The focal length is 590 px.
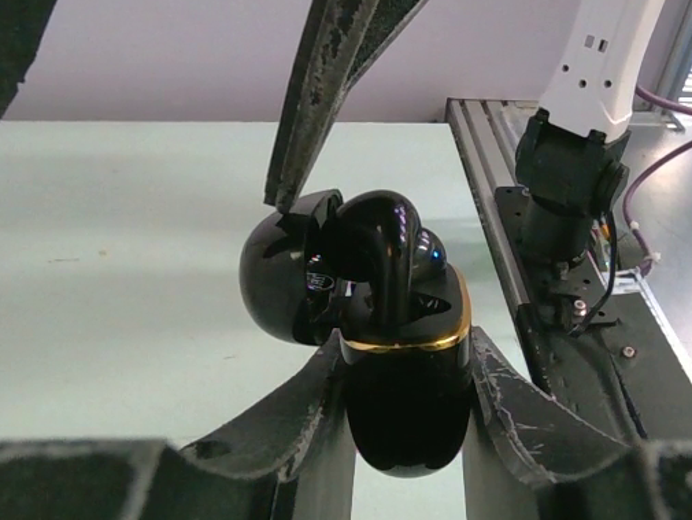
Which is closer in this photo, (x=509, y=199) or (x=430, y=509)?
(x=430, y=509)

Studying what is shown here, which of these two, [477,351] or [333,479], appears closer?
[333,479]

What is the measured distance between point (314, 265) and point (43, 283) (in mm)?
502

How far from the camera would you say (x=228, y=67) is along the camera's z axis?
29.57 inches

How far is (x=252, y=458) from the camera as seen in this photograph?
7.2 cm

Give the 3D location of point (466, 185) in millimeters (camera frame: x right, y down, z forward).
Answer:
(135, -82, 645)

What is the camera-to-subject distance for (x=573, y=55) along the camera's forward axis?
16.44 inches

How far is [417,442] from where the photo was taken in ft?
0.321

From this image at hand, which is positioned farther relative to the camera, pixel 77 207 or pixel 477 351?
pixel 77 207

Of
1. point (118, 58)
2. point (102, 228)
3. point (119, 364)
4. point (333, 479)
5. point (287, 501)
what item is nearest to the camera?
point (287, 501)

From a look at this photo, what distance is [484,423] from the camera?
8.5 centimetres

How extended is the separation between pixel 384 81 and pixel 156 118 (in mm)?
296

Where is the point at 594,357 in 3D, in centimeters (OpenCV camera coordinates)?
(20.3, 8.0, 46.0)

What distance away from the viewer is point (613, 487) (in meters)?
0.036

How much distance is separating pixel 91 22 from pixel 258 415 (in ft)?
2.430

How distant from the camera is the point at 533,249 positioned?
20.78 inches

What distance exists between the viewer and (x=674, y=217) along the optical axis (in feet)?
1.964

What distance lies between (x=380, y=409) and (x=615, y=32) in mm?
392

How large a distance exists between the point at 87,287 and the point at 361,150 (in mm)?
327

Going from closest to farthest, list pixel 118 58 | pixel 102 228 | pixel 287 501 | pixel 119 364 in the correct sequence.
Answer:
pixel 287 501, pixel 119 364, pixel 102 228, pixel 118 58

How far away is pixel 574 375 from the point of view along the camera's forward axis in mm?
447

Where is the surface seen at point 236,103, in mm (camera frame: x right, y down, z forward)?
(-138, -201, 782)

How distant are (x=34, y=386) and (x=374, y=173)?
379mm
